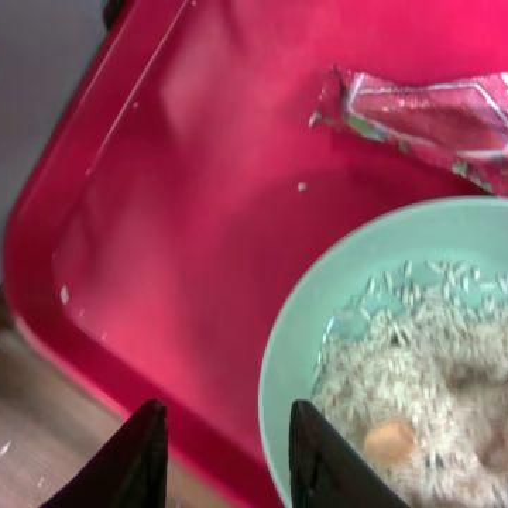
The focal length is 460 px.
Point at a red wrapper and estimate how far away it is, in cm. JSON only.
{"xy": [459, 122], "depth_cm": 15.6}
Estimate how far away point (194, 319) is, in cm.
19.3
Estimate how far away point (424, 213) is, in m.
0.149
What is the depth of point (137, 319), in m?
0.199
